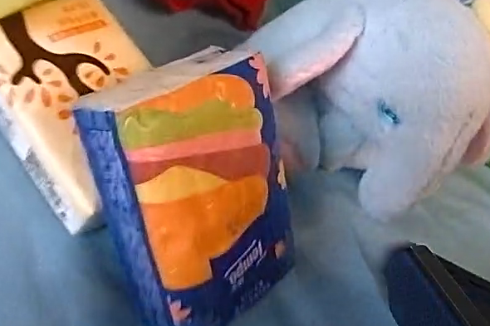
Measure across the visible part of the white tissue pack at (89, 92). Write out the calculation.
Real size: about 5.4 cm
Edge pixels: (10, 143), (145, 56)
Size in the image = sqrt((145 - 10)^2 + (143 - 56)^2) = 161 px
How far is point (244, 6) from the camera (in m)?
0.233
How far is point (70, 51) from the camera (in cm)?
16.4
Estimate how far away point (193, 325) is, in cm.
12.9
